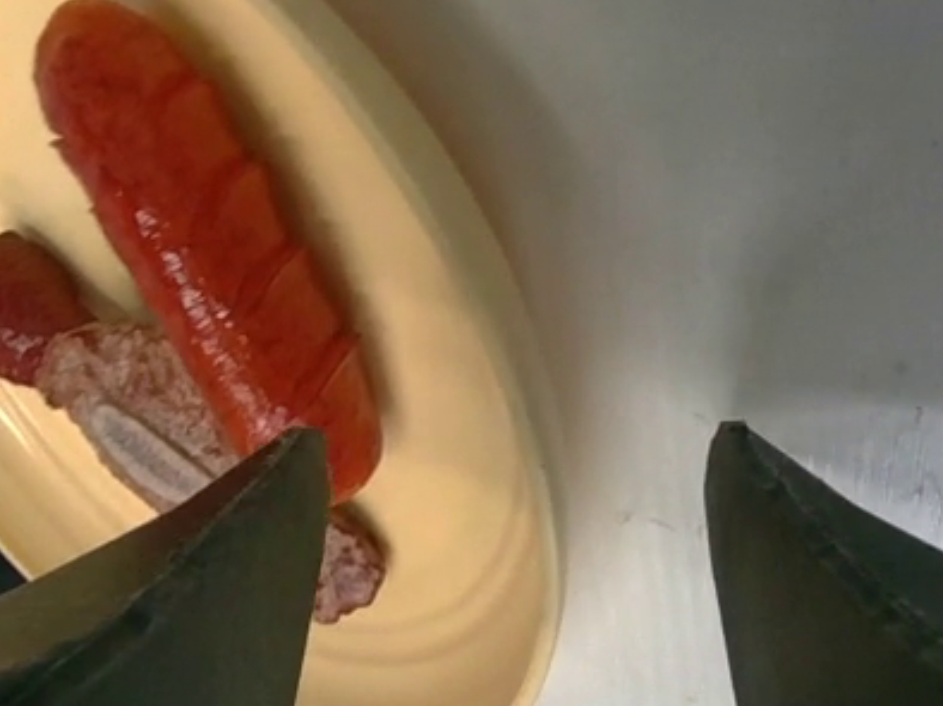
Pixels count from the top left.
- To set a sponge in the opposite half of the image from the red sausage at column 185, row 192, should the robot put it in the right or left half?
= right
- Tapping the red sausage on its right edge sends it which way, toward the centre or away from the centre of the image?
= away from the centre
